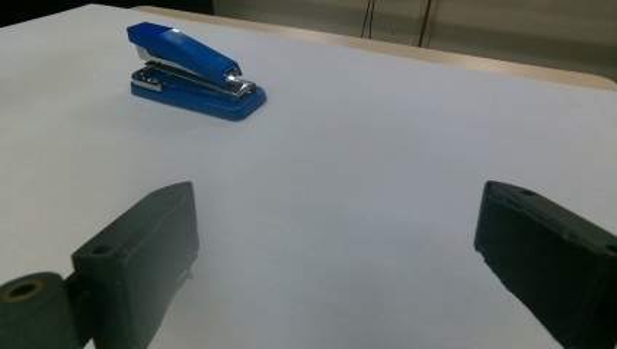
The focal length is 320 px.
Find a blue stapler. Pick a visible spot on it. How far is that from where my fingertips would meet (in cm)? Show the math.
Where the fingertips would meet: pixel (333, 192), depth ≈ 11.2 cm
Blue stapler: pixel (186, 77), depth ≈ 28.2 cm
Forward = object depth - fingertip depth = 28.2 - 11.2 = 17.0 cm
Right of the fingertips ≈ -11.7 cm
Down from the fingertips ≈ -9.3 cm
Straight-line distance = √(forward² + right² + down²) = √(17.0² + (-11.7)² + (-9.3)²) = 22.6 cm
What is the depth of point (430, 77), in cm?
33.2
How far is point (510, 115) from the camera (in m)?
0.28
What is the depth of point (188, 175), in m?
0.22
